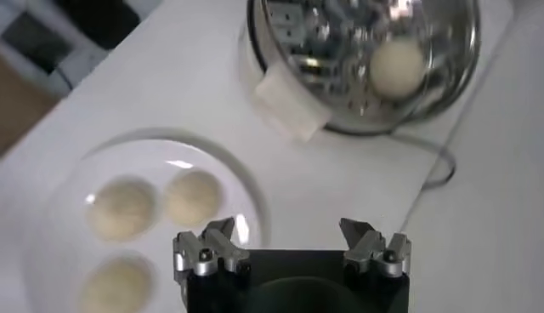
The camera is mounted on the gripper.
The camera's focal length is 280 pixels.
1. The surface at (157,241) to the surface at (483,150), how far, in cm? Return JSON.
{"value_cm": 59.5}
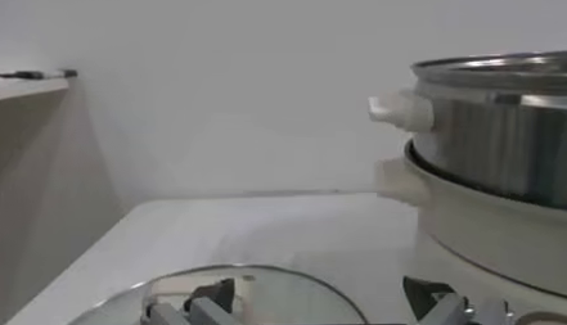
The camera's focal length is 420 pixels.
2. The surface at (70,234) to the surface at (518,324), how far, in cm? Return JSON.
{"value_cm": 72.8}
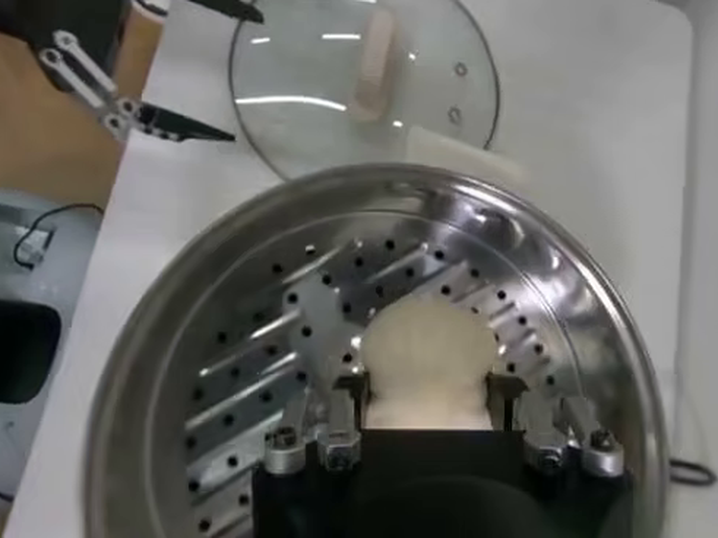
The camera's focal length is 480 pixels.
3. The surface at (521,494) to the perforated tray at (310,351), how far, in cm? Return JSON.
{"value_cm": 19.3}
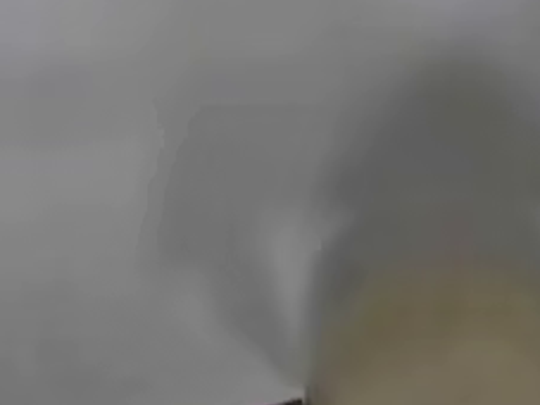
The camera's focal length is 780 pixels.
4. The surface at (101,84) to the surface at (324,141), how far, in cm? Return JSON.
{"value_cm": 6.9}
